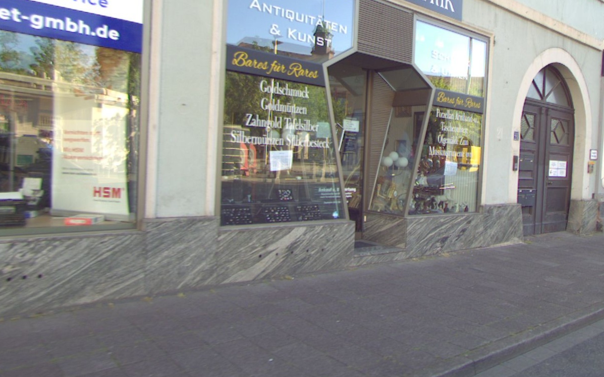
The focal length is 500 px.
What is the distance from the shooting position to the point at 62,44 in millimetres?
4890

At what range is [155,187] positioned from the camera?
474cm

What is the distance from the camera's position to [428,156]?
9173mm

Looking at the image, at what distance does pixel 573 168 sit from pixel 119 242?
30.5 ft

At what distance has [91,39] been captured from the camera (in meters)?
4.33

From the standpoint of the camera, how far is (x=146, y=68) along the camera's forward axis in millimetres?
4637

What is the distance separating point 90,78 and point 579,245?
310 inches

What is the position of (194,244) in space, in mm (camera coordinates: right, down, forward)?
(-1012, 514, 4901)

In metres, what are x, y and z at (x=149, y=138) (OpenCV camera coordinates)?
(-1.38, -0.44, 4.69)

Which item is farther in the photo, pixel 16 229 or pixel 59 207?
pixel 59 207

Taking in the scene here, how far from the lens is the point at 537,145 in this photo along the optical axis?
30.2 ft

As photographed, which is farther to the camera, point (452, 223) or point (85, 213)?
point (452, 223)

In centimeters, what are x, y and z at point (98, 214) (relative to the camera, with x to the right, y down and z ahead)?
(-180, 22, 466)

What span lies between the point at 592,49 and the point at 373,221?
21.1 feet

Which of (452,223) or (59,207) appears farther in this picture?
(452,223)

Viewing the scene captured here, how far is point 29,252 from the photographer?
13.5ft

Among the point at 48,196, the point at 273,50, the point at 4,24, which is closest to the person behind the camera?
the point at 4,24

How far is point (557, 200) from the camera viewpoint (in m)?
9.89

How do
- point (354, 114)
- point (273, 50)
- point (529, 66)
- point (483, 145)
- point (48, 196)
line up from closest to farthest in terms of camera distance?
point (48, 196), point (273, 50), point (354, 114), point (483, 145), point (529, 66)

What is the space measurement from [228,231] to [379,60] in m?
3.19

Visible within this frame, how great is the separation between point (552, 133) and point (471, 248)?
146 inches

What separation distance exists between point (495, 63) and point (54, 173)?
6.41 meters

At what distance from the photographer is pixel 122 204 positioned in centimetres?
514
